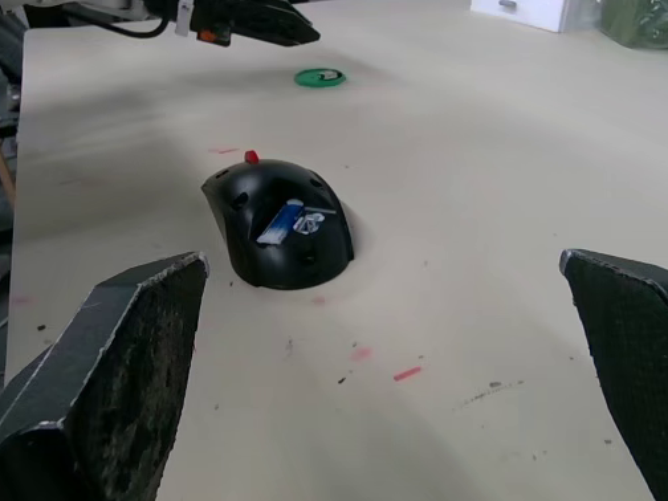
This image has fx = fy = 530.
* **width across the smooth glossy black mouse cover:** 2.2 inches
* **the smooth glossy black mouse cover observed depth:** 9.9 inches
* **the green disc depth:** 19.6 inches
